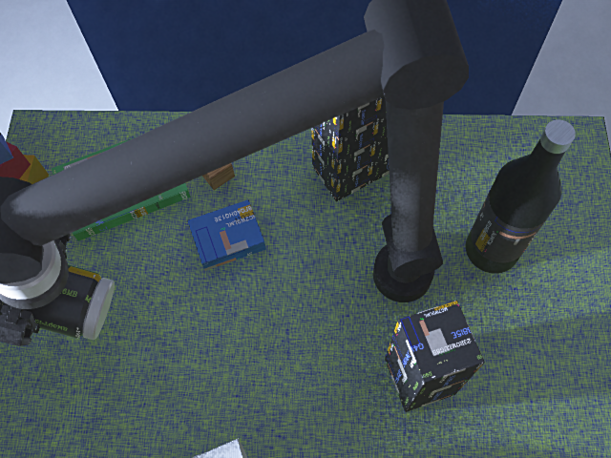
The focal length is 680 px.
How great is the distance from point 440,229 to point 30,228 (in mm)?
602

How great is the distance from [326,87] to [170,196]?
1.773 ft

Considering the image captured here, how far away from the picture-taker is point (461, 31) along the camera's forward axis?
1.357m

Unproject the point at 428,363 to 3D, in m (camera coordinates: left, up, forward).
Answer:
(-0.129, -0.141, 0.712)

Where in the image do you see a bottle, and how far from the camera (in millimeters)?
[519,202], 767 millimeters

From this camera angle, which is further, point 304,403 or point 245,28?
point 245,28

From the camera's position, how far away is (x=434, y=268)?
0.839m

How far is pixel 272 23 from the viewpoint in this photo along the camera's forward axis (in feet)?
4.438

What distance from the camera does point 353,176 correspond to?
95.3 cm

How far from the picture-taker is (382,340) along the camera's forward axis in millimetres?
906

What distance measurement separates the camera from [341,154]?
87.4 centimetres

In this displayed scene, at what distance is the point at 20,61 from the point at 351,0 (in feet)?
3.720

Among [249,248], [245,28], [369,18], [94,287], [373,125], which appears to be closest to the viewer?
[369,18]

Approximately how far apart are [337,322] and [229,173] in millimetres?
271

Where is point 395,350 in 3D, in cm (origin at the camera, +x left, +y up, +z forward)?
(-10.7, -14.4, 80.2)

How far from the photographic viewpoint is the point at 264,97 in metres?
0.491

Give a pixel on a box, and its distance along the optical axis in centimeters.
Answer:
(226, 235), 94.5 centimeters

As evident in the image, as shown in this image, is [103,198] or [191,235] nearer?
[103,198]

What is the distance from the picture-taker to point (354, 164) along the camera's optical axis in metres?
0.922
